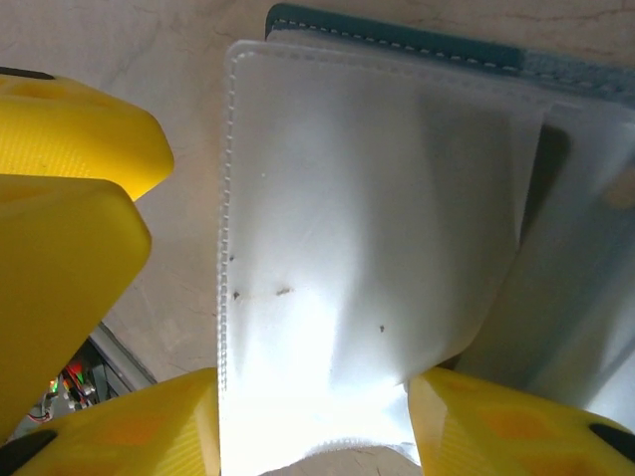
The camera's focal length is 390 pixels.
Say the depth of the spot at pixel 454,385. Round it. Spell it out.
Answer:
eight centimetres
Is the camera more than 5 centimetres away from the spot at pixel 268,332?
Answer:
yes
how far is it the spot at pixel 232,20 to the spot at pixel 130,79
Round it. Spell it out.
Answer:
seven centimetres
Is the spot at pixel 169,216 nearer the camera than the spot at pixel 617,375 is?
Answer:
no
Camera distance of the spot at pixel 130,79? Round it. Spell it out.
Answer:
fifteen centimetres
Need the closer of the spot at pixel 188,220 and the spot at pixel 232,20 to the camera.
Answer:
the spot at pixel 232,20
